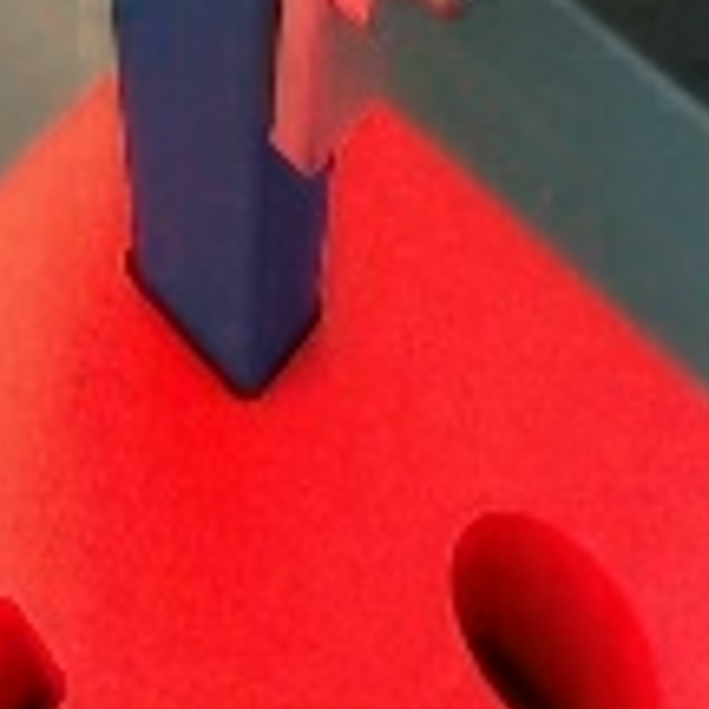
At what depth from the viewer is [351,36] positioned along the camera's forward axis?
131 mm

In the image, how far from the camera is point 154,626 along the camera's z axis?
17.5 cm

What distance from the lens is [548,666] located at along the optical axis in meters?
0.215

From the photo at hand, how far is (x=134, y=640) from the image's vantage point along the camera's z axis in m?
0.174

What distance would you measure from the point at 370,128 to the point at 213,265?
0.198 ft

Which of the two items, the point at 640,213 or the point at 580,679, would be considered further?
the point at 640,213

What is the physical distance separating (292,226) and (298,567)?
0.046 metres

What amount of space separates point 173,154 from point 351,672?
7.1 centimetres

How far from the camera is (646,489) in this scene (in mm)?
199

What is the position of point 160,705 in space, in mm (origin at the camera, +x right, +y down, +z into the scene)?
(-32, 43, 171)

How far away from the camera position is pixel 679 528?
0.645 ft

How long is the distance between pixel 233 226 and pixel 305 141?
2.8 cm

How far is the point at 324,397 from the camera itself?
0.644 ft

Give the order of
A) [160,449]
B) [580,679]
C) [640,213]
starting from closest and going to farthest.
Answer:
[160,449], [580,679], [640,213]

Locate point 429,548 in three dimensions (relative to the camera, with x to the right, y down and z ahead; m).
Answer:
(0.012, 0.025, 0.188)

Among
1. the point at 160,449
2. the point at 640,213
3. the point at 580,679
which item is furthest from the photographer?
the point at 640,213

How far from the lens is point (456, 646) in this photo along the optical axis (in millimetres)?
183

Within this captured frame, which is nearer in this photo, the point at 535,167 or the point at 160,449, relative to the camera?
the point at 160,449

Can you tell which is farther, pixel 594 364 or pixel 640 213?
pixel 640 213

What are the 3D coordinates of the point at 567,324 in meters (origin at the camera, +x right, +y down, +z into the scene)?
(0.040, -0.005, 0.209)

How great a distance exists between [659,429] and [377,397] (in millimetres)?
52

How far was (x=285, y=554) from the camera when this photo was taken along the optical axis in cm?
18.4

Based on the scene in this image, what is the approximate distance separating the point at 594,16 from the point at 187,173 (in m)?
0.180
